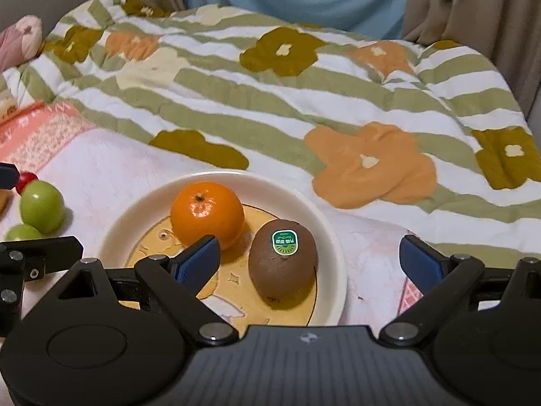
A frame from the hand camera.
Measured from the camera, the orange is 23.0 cm away.
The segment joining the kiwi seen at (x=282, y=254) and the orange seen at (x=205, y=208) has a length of 6.9 cm.
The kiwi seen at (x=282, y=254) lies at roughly 21.7 cm from the camera.
